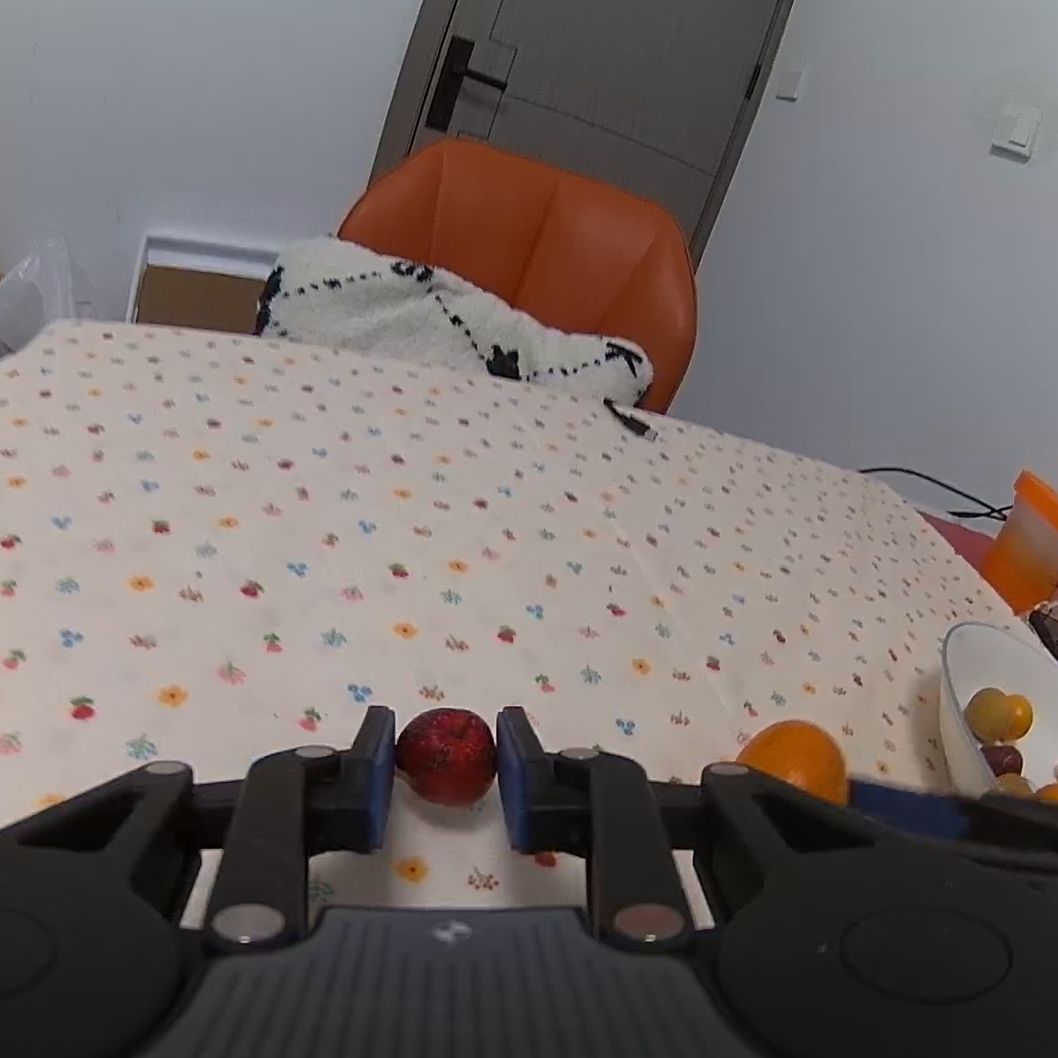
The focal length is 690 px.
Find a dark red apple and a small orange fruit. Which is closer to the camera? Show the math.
Dark red apple: pixel (443, 750), depth ≈ 14.1 cm
Small orange fruit: pixel (800, 753), depth ≈ 18.0 cm
Comparison: 14.1 < 18.0
Answer: dark red apple
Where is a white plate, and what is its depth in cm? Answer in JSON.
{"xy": [978, 654], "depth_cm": 28.4}
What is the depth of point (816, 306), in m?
1.249
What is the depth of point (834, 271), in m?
1.189
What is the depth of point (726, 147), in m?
1.457
